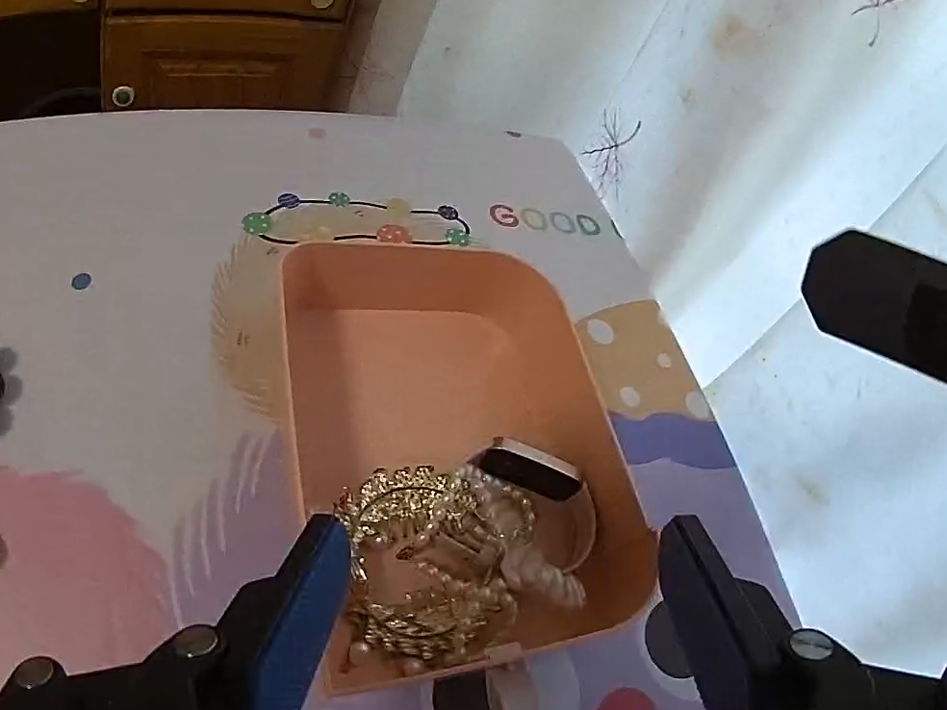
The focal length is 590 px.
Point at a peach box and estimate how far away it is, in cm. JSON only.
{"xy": [418, 355], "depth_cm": 28.2}
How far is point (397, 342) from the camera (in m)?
0.28
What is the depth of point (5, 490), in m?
0.17
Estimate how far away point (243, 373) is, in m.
0.24
